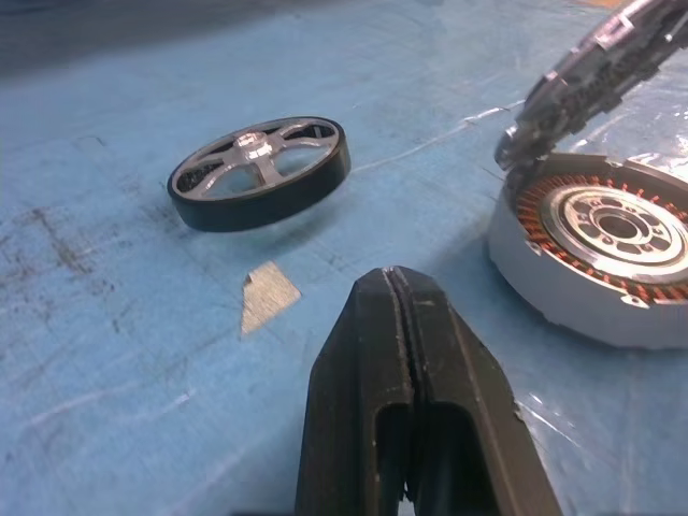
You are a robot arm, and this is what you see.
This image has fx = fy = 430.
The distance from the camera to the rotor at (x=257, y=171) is 17.6 cm.
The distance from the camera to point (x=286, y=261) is 18.1 cm.
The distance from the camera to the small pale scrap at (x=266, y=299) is 16.5 cm.
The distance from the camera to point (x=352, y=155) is 24.5 cm.
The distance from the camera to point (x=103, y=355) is 14.4 cm.
